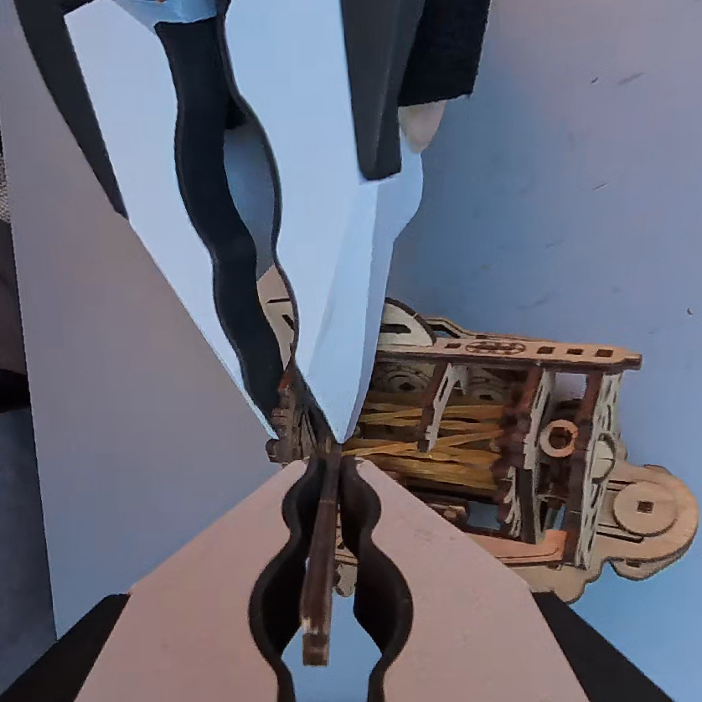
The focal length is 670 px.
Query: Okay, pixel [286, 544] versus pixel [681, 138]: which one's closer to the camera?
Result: pixel [286, 544]
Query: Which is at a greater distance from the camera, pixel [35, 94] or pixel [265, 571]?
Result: pixel [35, 94]
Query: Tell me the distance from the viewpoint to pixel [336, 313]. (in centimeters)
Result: 15.5
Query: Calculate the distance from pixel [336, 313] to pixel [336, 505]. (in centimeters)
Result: 4.7
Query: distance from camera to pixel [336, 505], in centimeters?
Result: 12.5
